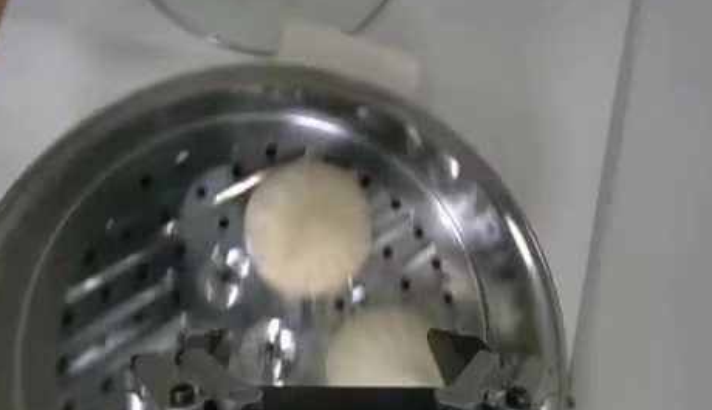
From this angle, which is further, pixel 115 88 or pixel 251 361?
pixel 115 88

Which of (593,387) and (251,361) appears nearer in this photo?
(251,361)

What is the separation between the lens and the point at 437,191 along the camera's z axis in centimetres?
29.7

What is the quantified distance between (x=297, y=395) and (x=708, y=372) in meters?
0.543

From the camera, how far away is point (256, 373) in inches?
11.75

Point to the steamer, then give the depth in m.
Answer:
(41, 288), 0.265 m

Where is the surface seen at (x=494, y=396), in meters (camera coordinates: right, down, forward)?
(0.043, 0.060, 0.162)

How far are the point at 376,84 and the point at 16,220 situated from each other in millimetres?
184

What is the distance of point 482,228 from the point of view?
283 mm

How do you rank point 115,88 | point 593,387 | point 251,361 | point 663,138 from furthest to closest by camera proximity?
1. point 663,138
2. point 593,387
3. point 115,88
4. point 251,361

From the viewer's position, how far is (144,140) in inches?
11.26

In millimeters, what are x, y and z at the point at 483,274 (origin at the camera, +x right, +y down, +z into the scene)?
(70, 39, 293)

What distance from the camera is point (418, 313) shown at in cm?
31.9

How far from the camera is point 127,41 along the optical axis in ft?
1.495

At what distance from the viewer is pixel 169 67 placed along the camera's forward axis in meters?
0.461

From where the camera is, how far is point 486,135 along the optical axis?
52.4 centimetres

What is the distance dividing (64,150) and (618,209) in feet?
1.680

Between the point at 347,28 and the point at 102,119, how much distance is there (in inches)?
12.71
